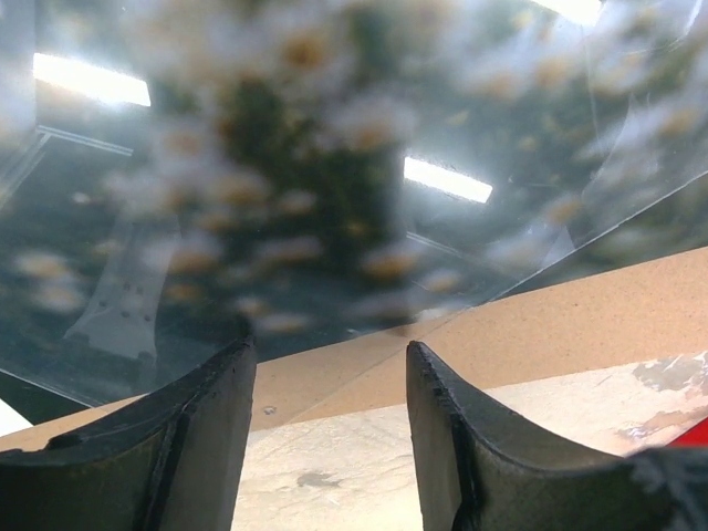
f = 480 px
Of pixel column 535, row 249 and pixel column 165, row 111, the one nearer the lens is pixel column 165, row 111.
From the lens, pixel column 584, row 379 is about 0.195 m away.
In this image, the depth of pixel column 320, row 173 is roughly 0.114 m.
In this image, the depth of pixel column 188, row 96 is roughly 0.099 m.
